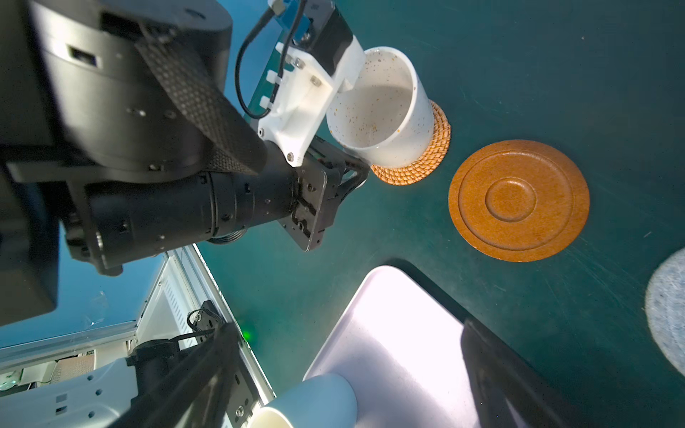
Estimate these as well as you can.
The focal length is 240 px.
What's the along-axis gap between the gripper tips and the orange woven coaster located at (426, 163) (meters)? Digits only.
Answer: 0.207
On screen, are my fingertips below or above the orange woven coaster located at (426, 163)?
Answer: below
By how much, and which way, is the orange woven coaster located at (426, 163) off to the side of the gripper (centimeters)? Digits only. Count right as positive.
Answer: 10.1
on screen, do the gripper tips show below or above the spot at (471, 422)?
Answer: above
